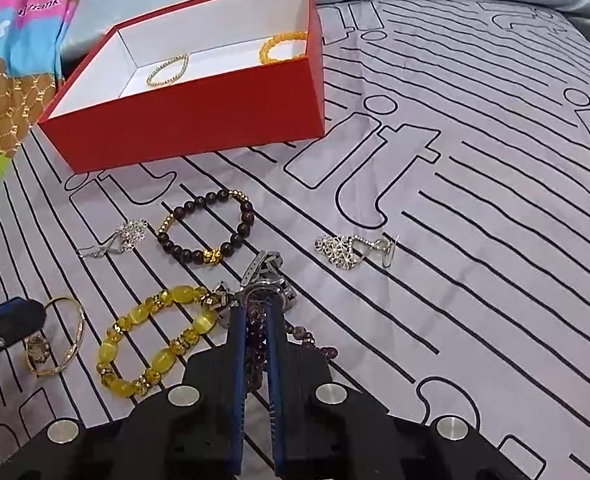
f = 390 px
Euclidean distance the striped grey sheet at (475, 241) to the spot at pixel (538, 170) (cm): 7.6
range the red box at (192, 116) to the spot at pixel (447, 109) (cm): 18.6
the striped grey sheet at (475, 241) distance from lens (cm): 20.3
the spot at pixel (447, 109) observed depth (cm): 26.4
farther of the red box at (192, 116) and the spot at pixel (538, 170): red box at (192, 116)
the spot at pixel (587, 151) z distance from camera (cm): 21.5
